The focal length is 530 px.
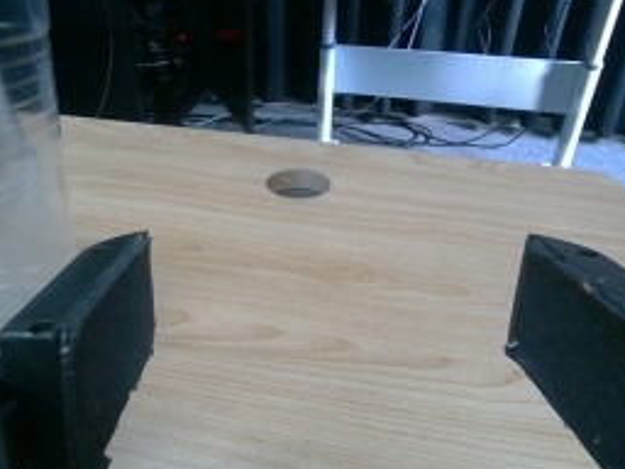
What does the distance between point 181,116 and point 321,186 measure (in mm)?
1661

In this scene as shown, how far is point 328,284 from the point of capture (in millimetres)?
306

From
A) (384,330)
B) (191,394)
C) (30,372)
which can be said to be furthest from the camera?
(384,330)

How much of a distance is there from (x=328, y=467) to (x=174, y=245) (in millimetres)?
178

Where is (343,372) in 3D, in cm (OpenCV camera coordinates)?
(1.4, 6.5, 25.0)

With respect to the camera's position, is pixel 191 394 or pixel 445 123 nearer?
pixel 191 394

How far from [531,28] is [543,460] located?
6.429ft

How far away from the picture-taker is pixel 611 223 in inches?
14.76

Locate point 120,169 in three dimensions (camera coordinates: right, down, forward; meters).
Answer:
(-0.156, -0.053, 0.422)

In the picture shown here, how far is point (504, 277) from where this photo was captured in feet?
1.04

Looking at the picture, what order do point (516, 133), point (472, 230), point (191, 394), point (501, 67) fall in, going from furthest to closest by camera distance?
1. point (516, 133)
2. point (501, 67)
3. point (472, 230)
4. point (191, 394)

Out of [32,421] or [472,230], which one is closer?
[32,421]

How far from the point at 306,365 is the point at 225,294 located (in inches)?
2.70

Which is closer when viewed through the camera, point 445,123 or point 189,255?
point 189,255

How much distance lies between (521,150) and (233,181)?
1750 mm

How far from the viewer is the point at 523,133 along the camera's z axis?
2.07 m

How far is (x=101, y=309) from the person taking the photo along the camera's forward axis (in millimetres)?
74

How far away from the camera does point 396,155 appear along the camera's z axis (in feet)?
1.51

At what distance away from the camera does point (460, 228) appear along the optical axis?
0.36 meters

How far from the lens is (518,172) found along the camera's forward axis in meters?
0.44

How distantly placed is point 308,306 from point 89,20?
4.893ft

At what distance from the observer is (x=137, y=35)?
1.73 meters

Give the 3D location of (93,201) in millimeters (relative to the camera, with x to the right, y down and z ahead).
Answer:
(-160, -24, 378)
